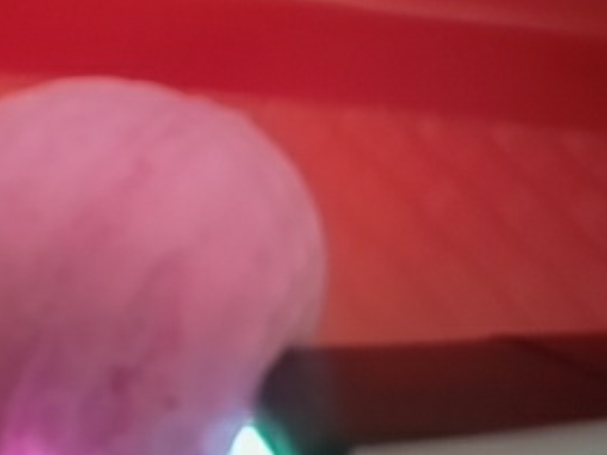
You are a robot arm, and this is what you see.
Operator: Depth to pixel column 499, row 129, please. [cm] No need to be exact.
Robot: 12 centimetres
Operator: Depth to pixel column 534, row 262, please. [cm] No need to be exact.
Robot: 12 centimetres
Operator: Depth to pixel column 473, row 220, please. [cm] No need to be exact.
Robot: 12 centimetres
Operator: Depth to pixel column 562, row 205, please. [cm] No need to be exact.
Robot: 12 centimetres
